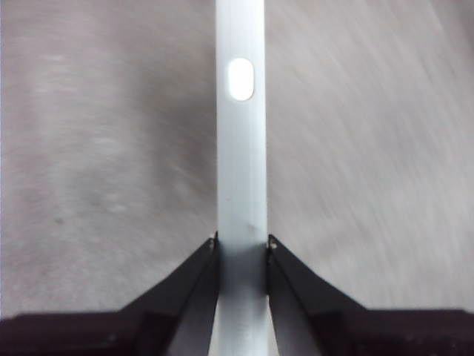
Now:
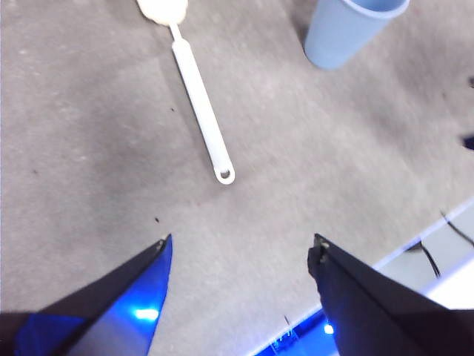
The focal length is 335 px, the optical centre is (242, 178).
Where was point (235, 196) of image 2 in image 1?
hidden
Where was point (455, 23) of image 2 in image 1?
out of view
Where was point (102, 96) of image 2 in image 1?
[149, 123]
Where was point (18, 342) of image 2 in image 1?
on the gripper
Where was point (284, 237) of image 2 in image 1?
hidden
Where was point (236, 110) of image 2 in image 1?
[318, 153]
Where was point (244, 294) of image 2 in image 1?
out of view
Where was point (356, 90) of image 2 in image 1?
out of view
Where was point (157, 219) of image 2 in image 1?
hidden
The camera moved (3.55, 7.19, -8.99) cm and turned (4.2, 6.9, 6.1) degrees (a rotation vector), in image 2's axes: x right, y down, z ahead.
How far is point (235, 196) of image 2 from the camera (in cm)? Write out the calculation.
Same point in image 1: hidden, so can't triangulate
Estimated depth ≈ 35.2 cm
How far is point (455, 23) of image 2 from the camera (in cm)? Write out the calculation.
Same point in image 1: out of view, so can't triangulate
Estimated depth ≈ 48.6 cm
